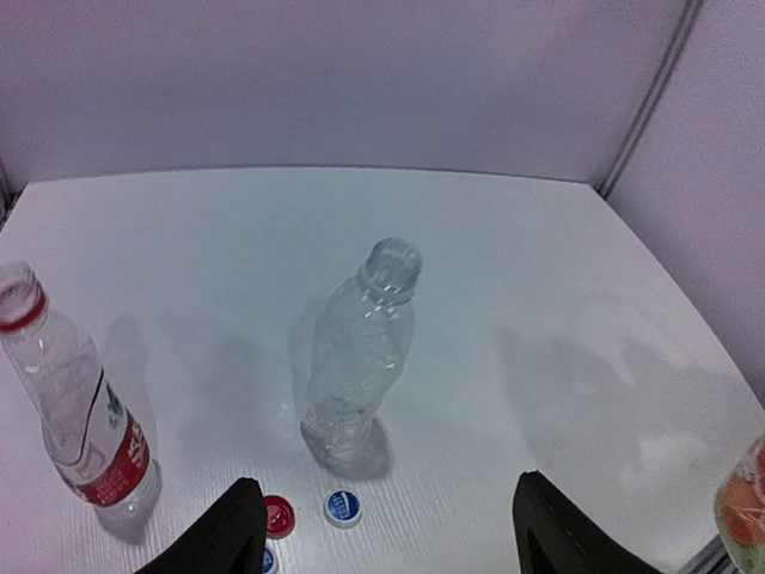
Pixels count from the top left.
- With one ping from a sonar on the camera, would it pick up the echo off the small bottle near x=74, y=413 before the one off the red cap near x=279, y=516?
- Yes
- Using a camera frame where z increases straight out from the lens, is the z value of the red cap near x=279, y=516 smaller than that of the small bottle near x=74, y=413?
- No
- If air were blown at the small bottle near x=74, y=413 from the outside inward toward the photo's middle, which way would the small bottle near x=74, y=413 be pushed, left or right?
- Right
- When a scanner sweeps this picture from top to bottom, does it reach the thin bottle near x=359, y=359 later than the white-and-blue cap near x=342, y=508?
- No
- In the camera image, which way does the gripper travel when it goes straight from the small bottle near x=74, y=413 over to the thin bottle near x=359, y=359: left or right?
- Right
